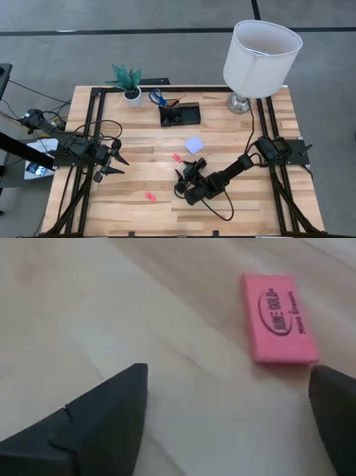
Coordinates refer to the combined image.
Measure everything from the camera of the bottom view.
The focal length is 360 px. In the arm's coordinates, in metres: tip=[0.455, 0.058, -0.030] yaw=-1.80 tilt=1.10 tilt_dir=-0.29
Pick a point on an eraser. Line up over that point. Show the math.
Eraser: at (278, 317)
Going straight down, the gripper lands at: (231, 376)
Offset right in the image ≈ 0.014 m
Offset up in the image ≈ 0.016 m
Image right, in the arm's axes = (cos(yaw), sin(yaw)) = (cos(-1.80), sin(-1.80)) = (-0.227, -0.974)
Image up, in the arm's axes = (-sin(yaw), cos(yaw)) = (0.974, -0.227)
Move = offset right × image right + offset up × image up = 0.014 × (-0.227, -0.974) + 0.016 × (0.974, -0.227) = (0.012, -0.017) m
Target = tip + move = (0.455, 0.058) + (0.012, -0.017) = (0.467, 0.041) m
Distance to move = √(0.012² + (-0.017)²) = 0.021 m
Lined up to begin with (within 0.02 m)? 0.021 ≥ 0.02, so no
